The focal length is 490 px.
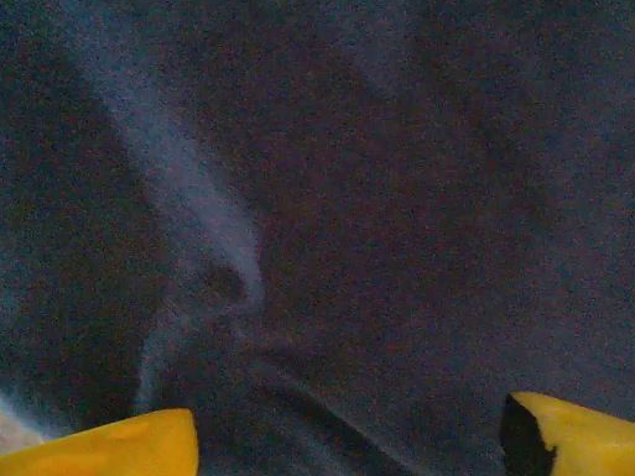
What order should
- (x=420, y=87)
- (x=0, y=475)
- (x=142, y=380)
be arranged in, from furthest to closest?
(x=142, y=380), (x=420, y=87), (x=0, y=475)

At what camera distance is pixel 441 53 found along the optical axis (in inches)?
3.42

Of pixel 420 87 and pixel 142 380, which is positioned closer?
pixel 420 87

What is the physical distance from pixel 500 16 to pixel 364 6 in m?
0.024

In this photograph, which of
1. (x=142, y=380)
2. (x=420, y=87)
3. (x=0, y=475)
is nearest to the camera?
(x=0, y=475)

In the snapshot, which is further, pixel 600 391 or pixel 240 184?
pixel 600 391

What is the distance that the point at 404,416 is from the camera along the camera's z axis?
0.389 ft

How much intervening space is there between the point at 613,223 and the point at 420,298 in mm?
45

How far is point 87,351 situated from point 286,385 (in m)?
0.044

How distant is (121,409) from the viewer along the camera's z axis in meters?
0.112

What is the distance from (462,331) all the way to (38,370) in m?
0.094

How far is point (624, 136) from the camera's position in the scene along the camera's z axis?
0.309 feet

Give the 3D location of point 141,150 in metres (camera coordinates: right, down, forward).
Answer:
(-0.032, -0.016, 0.091)

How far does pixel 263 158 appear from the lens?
0.305 ft

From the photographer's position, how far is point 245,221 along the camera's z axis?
0.321 feet

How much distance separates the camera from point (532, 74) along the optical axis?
8.9 centimetres

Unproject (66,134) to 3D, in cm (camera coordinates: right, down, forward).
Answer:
(-4.5, -1.9, 9.0)

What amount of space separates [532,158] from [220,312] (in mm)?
72

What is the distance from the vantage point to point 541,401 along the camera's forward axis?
0.083 meters

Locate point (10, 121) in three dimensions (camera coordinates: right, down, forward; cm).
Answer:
(-5.5, -2.1, 8.9)

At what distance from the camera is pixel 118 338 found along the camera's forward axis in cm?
10.6

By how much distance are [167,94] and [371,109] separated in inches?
1.45

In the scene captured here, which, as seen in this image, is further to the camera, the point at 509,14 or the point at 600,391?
the point at 600,391
